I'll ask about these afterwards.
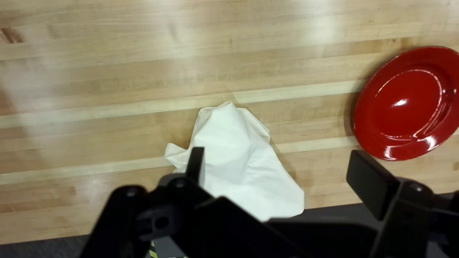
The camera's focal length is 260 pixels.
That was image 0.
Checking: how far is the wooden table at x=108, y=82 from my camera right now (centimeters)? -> 50.5
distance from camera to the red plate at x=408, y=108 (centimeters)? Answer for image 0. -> 57.3
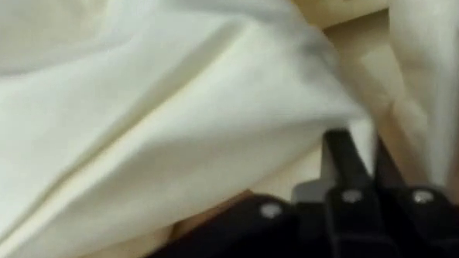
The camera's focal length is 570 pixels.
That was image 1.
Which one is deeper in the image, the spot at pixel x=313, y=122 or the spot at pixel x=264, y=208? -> spot at pixel x=313, y=122
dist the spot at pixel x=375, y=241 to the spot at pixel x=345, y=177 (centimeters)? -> 3.7
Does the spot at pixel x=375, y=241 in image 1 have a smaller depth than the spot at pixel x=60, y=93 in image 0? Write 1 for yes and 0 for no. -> 1
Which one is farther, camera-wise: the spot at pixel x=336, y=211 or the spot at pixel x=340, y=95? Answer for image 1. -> spot at pixel x=340, y=95
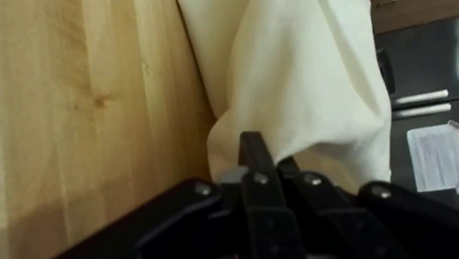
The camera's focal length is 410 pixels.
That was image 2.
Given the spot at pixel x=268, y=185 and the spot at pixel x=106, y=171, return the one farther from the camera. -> spot at pixel x=106, y=171
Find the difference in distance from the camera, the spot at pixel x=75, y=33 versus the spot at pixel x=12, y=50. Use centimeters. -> 3.9
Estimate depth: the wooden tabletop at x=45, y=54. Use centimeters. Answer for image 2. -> 15.3
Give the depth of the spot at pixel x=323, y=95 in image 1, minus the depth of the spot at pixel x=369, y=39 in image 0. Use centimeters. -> -35.5
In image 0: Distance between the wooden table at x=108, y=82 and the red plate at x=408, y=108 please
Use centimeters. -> 62.8
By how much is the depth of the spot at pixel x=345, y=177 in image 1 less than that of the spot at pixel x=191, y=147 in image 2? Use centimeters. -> 15.4
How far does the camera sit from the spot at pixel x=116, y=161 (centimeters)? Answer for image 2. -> 18.9
